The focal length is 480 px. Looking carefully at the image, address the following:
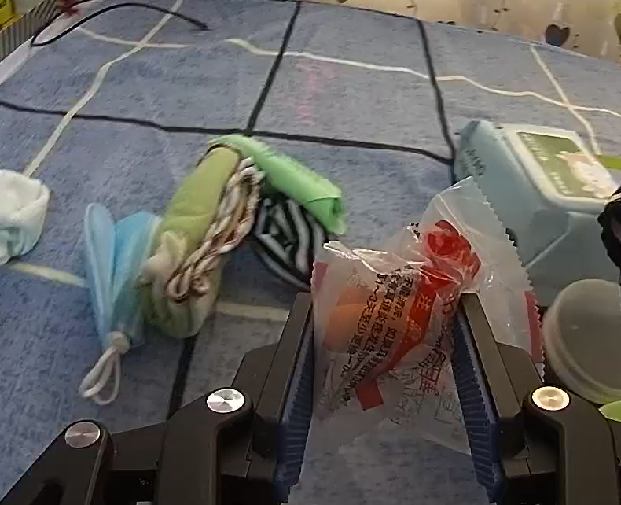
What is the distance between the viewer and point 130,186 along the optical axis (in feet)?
1.060

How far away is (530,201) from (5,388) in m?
0.313

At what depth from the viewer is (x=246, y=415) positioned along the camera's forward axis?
0.266ft

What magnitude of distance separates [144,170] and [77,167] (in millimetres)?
55

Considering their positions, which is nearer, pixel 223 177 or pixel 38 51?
pixel 223 177

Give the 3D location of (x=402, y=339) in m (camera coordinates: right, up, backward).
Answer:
(0.020, -0.019, -0.103)

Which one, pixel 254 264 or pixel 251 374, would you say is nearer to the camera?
pixel 251 374

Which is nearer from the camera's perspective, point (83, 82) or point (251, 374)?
point (251, 374)

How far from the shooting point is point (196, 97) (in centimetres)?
40.2

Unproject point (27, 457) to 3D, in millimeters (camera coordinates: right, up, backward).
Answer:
(-142, -104, -194)

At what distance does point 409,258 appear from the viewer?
117 millimetres

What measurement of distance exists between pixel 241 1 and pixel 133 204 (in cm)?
37.8

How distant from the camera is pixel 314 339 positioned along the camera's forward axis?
0.355ft

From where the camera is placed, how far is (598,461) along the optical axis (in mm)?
60

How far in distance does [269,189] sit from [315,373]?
194 millimetres

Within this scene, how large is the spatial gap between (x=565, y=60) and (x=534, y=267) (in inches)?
18.45

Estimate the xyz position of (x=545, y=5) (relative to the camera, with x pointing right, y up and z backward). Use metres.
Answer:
(0.348, 0.367, -0.593)

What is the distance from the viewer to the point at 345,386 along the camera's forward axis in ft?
0.359

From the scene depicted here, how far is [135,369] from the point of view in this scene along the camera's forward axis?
0.774ft

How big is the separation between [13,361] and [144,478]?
0.678 feet

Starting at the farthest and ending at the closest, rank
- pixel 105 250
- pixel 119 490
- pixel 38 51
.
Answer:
pixel 38 51 → pixel 105 250 → pixel 119 490

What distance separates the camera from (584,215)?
0.785ft

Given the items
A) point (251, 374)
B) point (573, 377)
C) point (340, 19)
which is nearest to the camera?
point (251, 374)
